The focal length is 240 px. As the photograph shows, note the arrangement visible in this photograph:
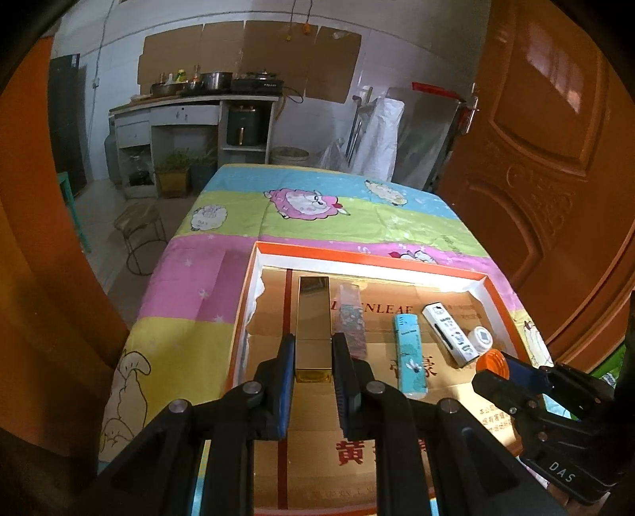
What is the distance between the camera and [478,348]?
209mm

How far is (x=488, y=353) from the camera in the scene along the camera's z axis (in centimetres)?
13.6

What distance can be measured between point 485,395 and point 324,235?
262 mm

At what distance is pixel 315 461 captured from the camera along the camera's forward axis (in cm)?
13.2

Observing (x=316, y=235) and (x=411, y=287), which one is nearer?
(x=411, y=287)

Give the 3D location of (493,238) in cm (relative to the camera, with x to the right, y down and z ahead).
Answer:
(59.8, -13.2, 64.7)

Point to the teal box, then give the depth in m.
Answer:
[408, 353], 0.188 m

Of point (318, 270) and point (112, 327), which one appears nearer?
point (112, 327)

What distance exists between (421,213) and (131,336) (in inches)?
19.72

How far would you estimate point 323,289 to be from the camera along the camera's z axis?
5.48 inches

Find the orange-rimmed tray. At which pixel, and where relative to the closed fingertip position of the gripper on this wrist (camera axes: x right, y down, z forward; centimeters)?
(372, 260), offset (6.2, -5.3, 12.2)

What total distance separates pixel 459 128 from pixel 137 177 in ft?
6.896

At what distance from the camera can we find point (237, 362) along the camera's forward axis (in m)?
0.162

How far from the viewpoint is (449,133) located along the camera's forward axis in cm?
87.0

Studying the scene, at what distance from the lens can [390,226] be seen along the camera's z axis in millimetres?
366

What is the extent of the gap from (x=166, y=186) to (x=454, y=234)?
70.33 inches

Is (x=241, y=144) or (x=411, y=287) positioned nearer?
(x=411, y=287)

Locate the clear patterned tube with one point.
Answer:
(350, 321)

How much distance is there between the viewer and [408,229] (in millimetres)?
376

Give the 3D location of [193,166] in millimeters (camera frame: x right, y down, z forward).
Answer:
(-852, -785, 1433)

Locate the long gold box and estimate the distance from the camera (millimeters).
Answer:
(314, 317), 126 millimeters
